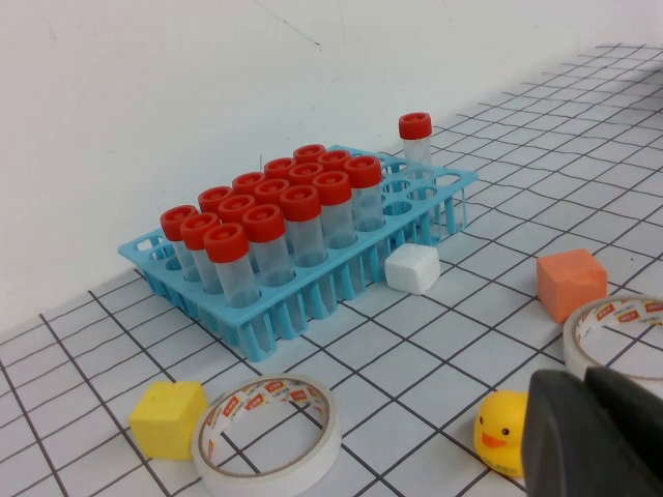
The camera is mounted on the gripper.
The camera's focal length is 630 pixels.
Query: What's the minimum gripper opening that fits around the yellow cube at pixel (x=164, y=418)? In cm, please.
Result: The span of the yellow cube at pixel (x=164, y=418) from edge to edge is 4.0cm.
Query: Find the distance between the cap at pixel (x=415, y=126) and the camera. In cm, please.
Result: Looking through the camera, the cap at pixel (x=415, y=126) is about 54.6cm away.
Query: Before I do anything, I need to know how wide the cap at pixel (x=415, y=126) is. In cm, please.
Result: For the cap at pixel (x=415, y=126), the width is 2.8cm.
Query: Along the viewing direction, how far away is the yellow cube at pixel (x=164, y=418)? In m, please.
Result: The camera sees the yellow cube at pixel (x=164, y=418) at a depth of 0.375m.
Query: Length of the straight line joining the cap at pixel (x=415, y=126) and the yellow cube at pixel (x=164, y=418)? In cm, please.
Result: The distance separating the cap at pixel (x=415, y=126) and the yellow cube at pixel (x=164, y=418) is roughly 31.9cm.
